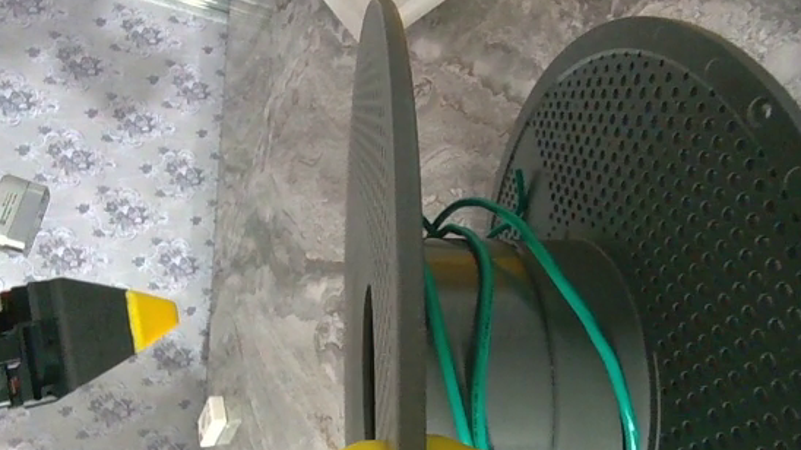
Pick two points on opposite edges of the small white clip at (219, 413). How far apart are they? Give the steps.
Real span ≈ 5.2 cm
Edges: (219, 396), (219, 444)
Apparent span = 444 − 396 = 48 px
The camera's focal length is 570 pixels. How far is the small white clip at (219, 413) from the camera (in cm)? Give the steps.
Distance from the camera = focal length × real span ÷ apparent span = 570 × 5.2 ÷ 48 = 61.8 cm
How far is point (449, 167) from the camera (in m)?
0.302
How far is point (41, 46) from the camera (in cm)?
65.6
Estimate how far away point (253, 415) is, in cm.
53.0
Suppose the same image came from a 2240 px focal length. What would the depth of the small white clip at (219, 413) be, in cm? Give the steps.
Distance from the camera = focal length × real span ÷ apparent span = 2240 × 5.2 ÷ 48 = 242.7 cm
